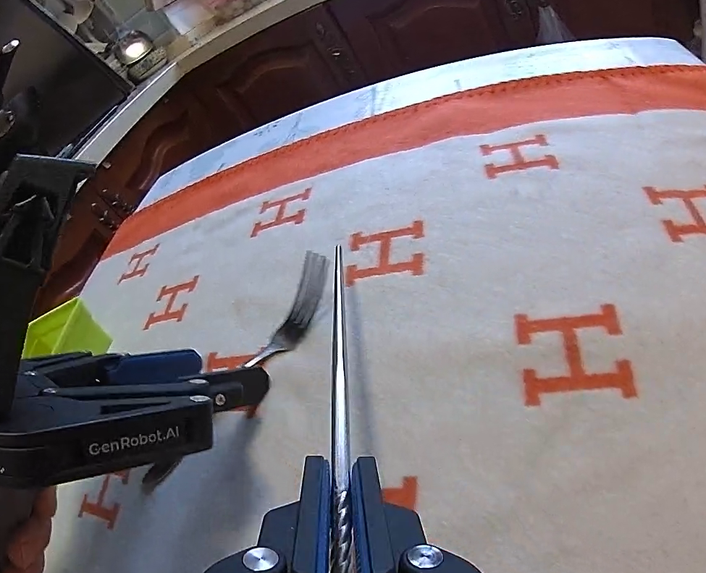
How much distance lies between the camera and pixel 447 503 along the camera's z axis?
14.4 cm

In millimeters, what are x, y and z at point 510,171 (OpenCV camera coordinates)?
(96, -74, 256)

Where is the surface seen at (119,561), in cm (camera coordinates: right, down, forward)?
(-12.8, 14.4, 18.2)

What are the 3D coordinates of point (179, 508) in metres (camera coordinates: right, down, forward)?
(-0.088, 0.110, 0.191)

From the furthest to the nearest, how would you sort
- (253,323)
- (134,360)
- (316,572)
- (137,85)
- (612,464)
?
(137,85) > (253,323) > (134,360) > (612,464) > (316,572)

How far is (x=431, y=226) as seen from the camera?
250mm

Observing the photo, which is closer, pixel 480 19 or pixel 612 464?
pixel 612 464

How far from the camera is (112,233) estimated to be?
653 millimetres

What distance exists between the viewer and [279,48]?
2.716 feet

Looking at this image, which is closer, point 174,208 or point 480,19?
point 174,208

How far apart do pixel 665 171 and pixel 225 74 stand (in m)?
0.907

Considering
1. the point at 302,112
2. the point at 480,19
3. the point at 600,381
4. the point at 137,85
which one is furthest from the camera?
the point at 137,85

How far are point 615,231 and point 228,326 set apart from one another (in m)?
0.228

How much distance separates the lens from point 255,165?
42.6 centimetres

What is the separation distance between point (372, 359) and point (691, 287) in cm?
15.4

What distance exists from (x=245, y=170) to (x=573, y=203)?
0.315 meters

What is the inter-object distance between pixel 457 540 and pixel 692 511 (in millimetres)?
87

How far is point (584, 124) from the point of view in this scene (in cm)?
25.9

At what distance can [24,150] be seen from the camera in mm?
667

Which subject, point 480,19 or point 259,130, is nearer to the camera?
point 259,130

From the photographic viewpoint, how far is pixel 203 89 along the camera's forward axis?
0.907m

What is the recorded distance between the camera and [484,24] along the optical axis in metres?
0.737
